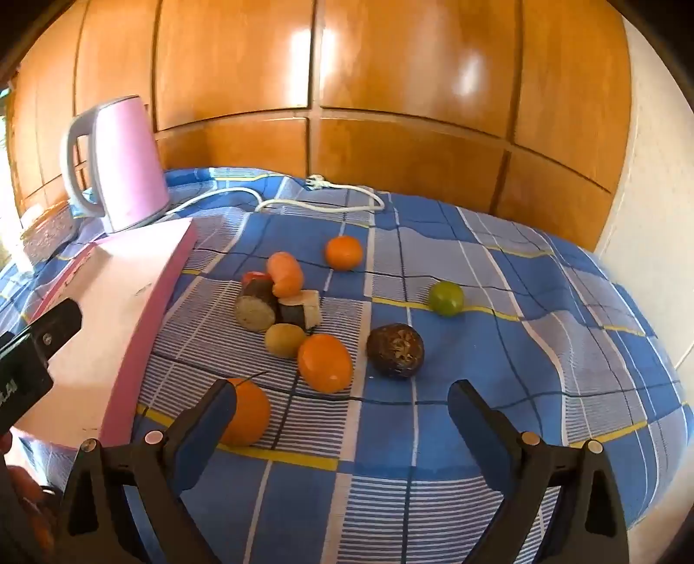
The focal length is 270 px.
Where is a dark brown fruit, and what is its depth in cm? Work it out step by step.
Location: (395, 350)
Edge pixels: (366, 350), (424, 350)
Size in the image = 424 - 366 = 58 px
True size ≈ 4.0 cm
Depth = focal length × true size / size in the image = 270 × 4.0 / 58 = 18.6 cm
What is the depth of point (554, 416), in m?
0.133
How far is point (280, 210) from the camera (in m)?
0.361
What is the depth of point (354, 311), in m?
0.233
